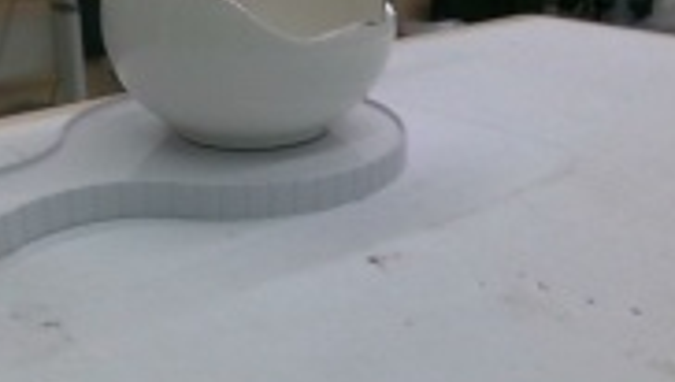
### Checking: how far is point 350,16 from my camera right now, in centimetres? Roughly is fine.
40 cm

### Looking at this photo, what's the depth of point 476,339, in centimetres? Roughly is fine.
25 cm

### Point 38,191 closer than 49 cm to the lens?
yes

